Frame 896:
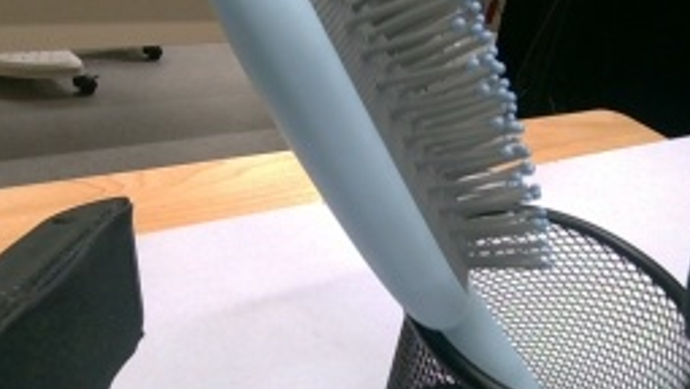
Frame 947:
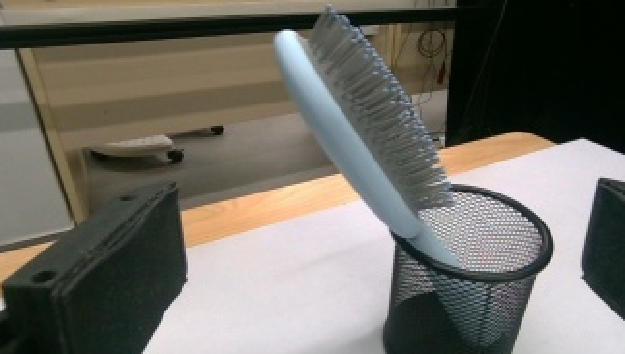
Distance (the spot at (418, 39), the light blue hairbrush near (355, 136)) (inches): 63
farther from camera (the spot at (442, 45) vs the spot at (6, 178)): spot at (442, 45)
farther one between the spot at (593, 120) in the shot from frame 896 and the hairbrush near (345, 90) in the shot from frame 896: spot at (593, 120) in the shot from frame 896
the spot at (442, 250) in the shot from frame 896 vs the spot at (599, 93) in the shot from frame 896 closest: spot at (442, 250) in the shot from frame 896
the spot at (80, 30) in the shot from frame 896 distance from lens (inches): 49
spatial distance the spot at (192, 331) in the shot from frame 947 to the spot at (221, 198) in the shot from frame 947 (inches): 54
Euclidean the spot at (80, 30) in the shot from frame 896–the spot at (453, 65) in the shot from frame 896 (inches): 52
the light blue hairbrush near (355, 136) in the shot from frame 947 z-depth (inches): 7
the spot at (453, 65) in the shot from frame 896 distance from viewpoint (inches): 4
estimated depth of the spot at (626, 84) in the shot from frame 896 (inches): 58
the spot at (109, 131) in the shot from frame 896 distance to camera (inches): 63
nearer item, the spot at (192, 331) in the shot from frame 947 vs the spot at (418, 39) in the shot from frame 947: spot at (192, 331) in the shot from frame 947
